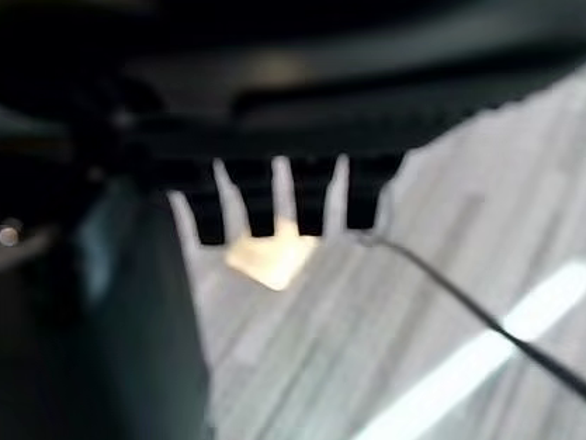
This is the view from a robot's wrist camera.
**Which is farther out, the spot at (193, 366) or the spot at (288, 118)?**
The spot at (193, 366)

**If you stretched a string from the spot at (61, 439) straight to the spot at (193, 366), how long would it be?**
Approximately 0.032 metres

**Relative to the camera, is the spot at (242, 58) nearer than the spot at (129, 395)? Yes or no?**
Yes

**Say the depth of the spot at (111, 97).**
Approximately 0.053 metres

